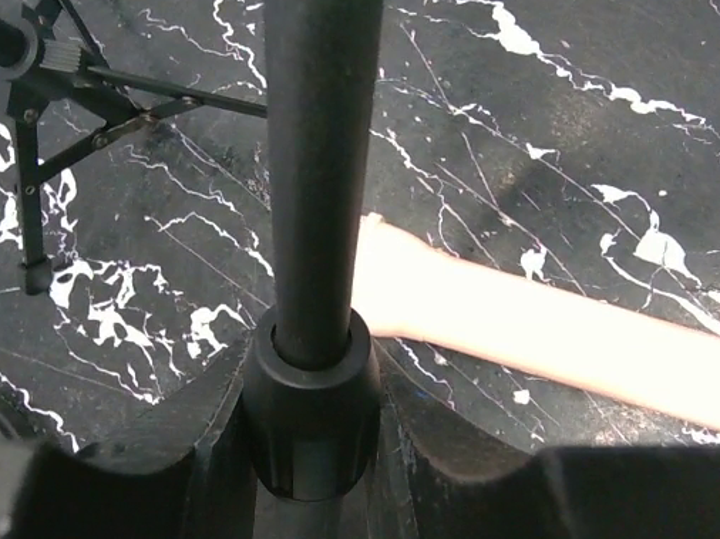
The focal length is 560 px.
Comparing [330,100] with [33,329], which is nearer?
[330,100]

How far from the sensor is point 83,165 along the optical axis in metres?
0.282

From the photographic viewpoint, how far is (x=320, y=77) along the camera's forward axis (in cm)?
6.1

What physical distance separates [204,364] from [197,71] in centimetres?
14.5

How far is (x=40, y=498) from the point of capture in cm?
3.3

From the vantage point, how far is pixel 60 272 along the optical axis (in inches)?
11.01

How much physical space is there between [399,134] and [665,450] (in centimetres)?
22.9

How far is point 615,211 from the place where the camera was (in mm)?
235

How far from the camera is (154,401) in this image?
26.5 centimetres

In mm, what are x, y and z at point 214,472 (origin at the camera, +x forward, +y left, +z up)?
(73, 20, -27)

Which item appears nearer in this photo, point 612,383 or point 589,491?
point 589,491

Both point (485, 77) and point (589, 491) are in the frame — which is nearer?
point (589, 491)

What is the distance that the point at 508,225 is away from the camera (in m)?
0.242

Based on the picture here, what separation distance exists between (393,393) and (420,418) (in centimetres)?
1.3

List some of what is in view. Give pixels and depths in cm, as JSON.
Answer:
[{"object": "peach microphone", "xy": [557, 332], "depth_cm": 20.5}, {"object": "tripod stand", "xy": [37, 76], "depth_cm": 19.3}]

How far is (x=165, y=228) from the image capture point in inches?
10.65

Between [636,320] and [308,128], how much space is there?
0.580 ft

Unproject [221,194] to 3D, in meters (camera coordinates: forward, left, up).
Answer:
(0.266, 0.067, 0.036)
